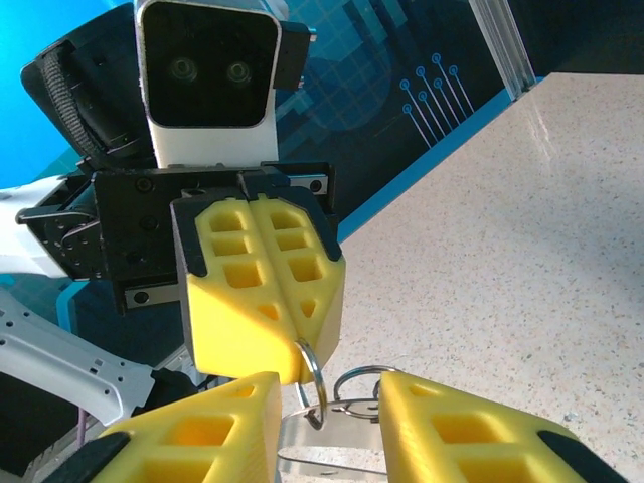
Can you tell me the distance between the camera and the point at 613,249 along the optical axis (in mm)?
397

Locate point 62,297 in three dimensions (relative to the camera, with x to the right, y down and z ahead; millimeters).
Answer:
(-477, 95, 715)

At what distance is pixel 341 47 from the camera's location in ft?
2.194

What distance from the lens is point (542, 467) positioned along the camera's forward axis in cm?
5.4

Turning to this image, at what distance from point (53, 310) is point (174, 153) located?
0.732m

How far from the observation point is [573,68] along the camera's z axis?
0.649 metres

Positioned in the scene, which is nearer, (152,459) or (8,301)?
(152,459)

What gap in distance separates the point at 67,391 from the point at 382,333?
36.3 centimetres

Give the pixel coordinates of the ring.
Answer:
(314, 386)

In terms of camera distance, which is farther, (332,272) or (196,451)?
(332,272)

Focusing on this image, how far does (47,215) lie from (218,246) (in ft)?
0.584

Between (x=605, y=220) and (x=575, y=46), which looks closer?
(x=605, y=220)

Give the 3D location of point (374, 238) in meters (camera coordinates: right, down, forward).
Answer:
(0.087, -0.011, 0.669)

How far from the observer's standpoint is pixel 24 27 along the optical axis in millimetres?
548

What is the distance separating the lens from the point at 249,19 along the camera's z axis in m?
0.128

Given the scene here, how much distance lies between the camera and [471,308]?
452 mm

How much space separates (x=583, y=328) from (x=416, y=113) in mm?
512

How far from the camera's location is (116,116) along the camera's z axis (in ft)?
0.630
